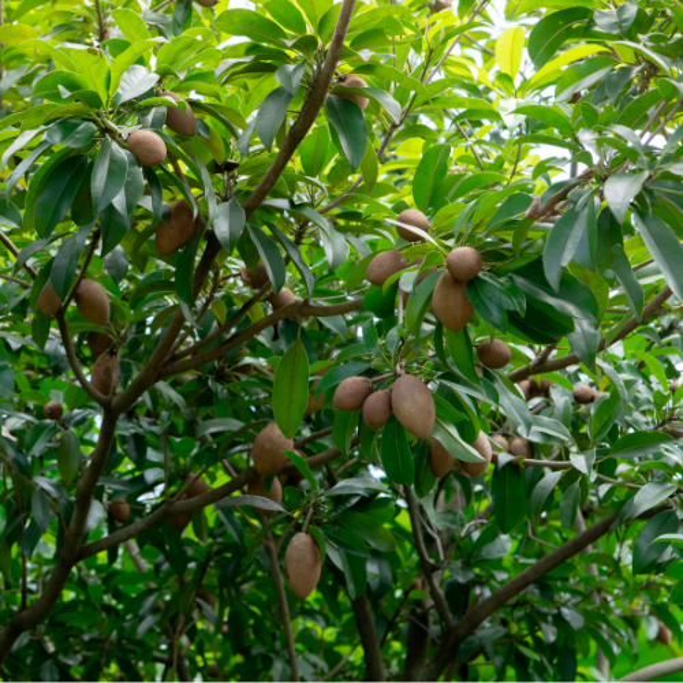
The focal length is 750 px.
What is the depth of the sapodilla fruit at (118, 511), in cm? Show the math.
Edges: (121, 497), (121, 523)
Physical size: about 7.5 cm
Size in the image = 523 - 497 = 26 px
Distance = focal length * physical size / size in the image = 750 * 7.5 / 26 = 216.3 cm
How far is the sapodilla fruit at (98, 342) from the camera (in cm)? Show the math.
Edges: (87, 342), (113, 342)
Physical size: about 6.6 cm
Size in the image = 113 - 87 = 26 px
Distance = focal length * physical size / size in the image = 750 * 6.6 / 26 = 190.4 cm
